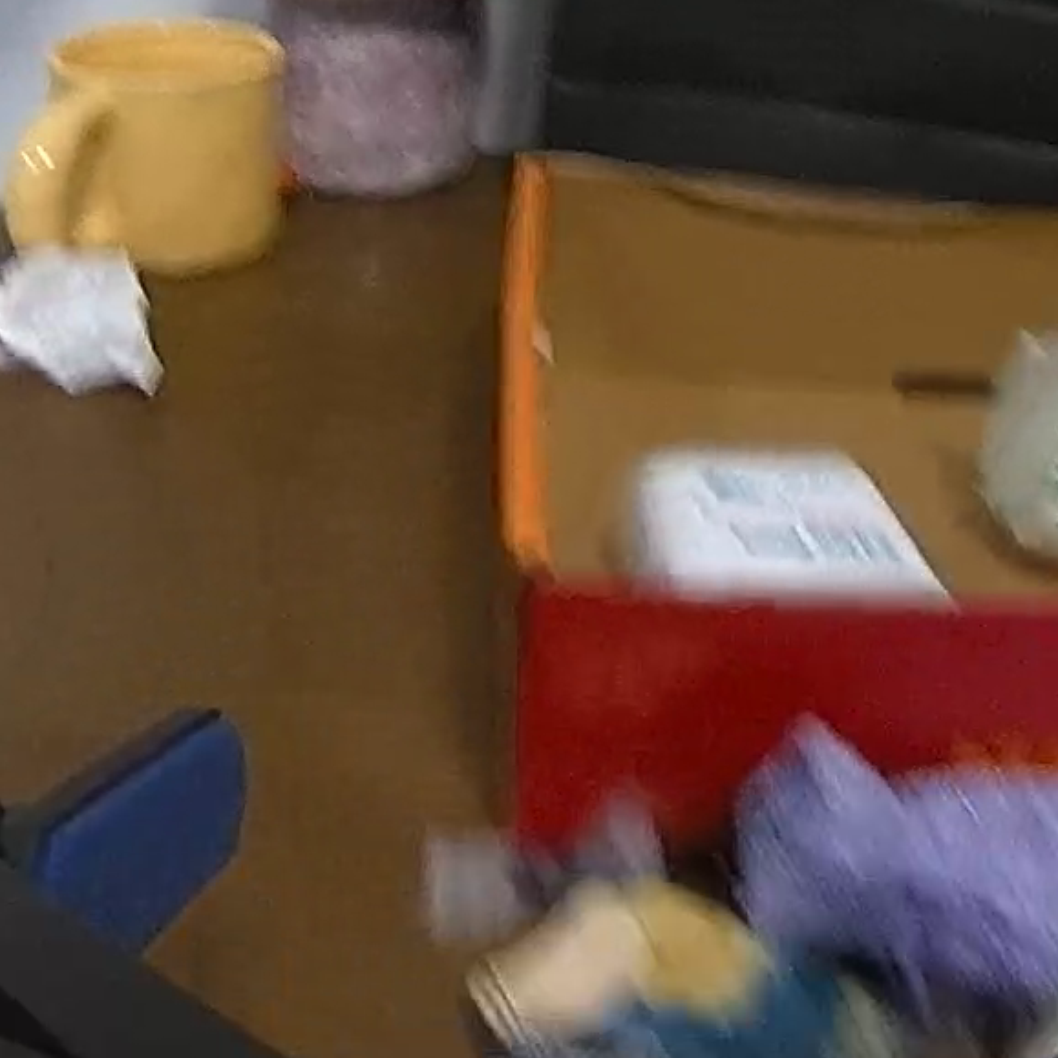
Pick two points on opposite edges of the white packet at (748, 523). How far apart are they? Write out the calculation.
Actual size ≈ 6.4 cm
Opposite edges: (627, 520), (903, 527)
Apparent size = √((903 − 627)² + (527 − 520)²) = 276 px
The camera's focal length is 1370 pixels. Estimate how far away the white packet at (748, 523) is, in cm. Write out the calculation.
Depth = focal length × actual size ÷ apparent size = 1370 × 6.4 ÷ 276 = 31.8 cm
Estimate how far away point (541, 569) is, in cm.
23.6
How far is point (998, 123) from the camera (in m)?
0.573
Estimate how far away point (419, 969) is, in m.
0.236
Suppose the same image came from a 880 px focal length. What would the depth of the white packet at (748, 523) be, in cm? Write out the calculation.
Depth = focal length × actual size ÷ apparent size = 880 × 6.4 ÷ 276 = 20.4 cm
